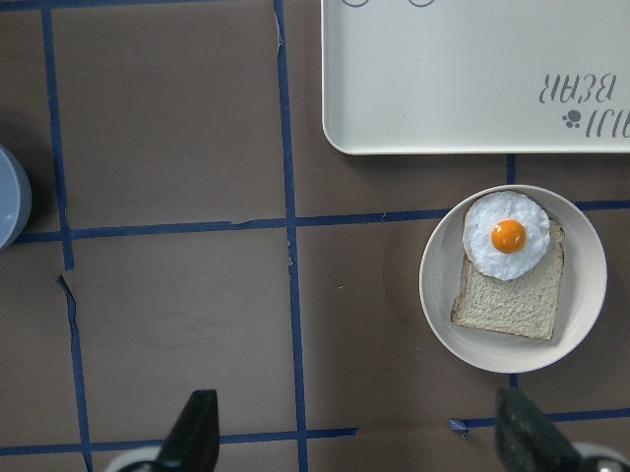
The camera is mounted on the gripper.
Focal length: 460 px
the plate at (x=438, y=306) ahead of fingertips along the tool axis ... 13 in
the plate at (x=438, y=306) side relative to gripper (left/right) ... right
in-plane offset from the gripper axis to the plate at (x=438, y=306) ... right: 5 in, down: 2 in
